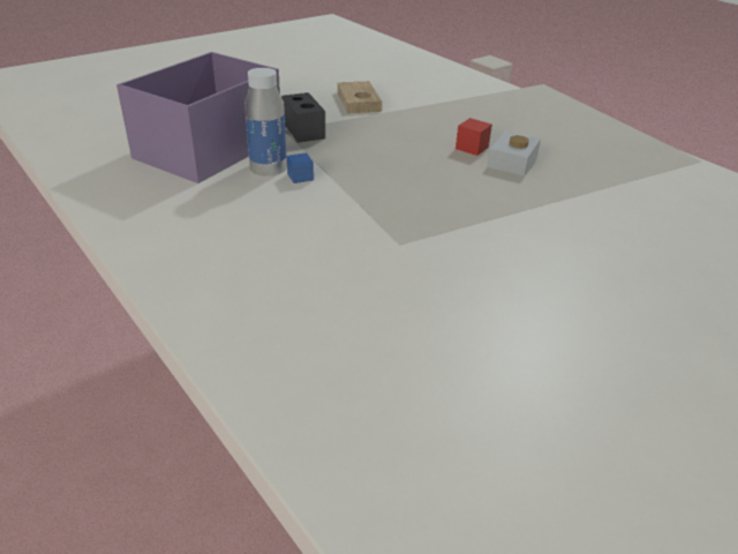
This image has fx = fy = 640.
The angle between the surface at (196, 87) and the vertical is 0 deg.
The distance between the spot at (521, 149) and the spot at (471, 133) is 6.7 cm.
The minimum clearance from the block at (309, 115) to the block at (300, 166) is 8.0 cm.
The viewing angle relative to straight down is 54 deg.
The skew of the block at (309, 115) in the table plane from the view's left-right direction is 68 deg.
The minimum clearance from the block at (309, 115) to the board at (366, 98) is 5.7 cm.
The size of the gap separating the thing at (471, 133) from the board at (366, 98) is 14.3 cm.
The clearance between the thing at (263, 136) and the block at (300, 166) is 0.7 cm.
